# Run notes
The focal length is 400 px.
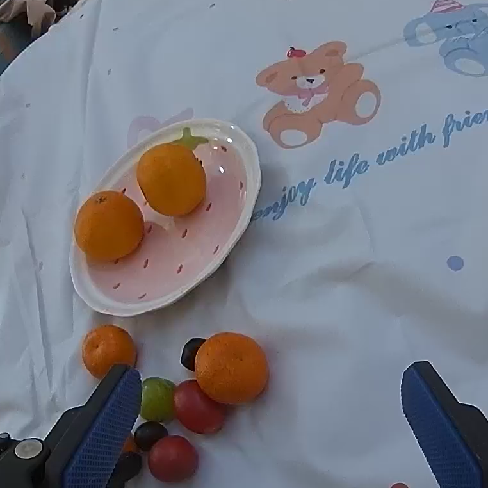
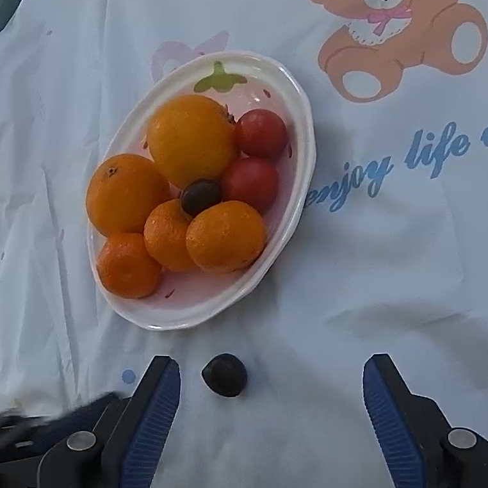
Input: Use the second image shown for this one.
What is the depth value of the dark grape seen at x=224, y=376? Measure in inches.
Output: approx. 8.3 inches
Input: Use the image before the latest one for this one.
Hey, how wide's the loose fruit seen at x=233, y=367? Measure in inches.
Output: approx. 1.8 inches
